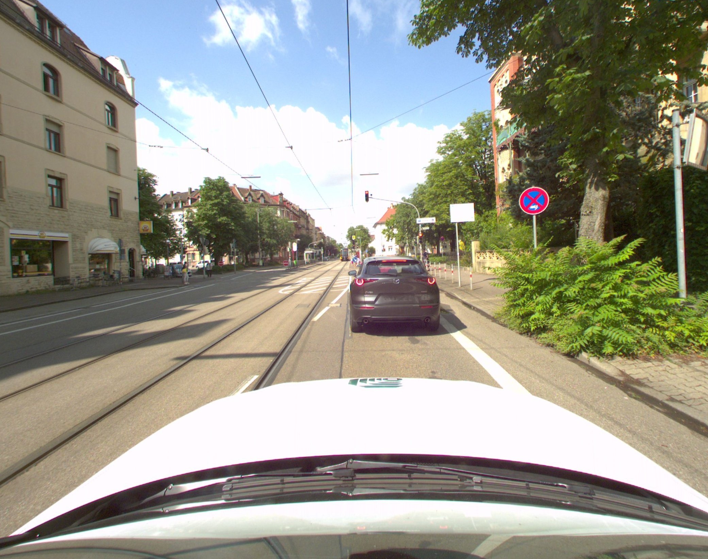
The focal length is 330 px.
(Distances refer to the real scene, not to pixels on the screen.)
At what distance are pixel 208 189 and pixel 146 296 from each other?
105 feet

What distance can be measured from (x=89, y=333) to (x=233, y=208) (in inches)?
1733

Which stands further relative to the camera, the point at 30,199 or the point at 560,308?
the point at 30,199

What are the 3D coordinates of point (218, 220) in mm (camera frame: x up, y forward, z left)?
(7966, 44727, 17937)

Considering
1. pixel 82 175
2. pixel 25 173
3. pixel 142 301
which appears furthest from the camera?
pixel 82 175

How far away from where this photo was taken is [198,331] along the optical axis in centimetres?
748

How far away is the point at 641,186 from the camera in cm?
746

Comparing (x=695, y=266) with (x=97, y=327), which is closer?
(x=695, y=266)

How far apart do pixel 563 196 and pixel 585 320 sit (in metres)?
6.50

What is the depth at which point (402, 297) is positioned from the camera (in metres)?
6.18

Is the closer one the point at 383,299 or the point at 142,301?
the point at 383,299

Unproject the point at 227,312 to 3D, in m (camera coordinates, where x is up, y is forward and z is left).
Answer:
(-0.91, 9.84, 3.59)

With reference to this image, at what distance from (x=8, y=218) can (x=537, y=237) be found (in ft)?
88.3

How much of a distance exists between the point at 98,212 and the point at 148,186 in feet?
72.0

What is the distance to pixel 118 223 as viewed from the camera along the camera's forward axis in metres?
26.9

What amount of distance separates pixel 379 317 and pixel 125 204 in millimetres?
29575

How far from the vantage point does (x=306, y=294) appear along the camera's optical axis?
43.9 ft

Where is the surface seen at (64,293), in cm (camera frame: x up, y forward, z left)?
(-72, 2012, 1657)

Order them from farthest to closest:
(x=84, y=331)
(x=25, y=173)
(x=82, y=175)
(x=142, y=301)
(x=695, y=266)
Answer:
(x=82, y=175), (x=25, y=173), (x=142, y=301), (x=84, y=331), (x=695, y=266)

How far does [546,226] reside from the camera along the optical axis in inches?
513

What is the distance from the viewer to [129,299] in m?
17.4

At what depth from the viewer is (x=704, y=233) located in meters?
6.50

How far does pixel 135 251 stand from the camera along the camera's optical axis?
28.9 metres
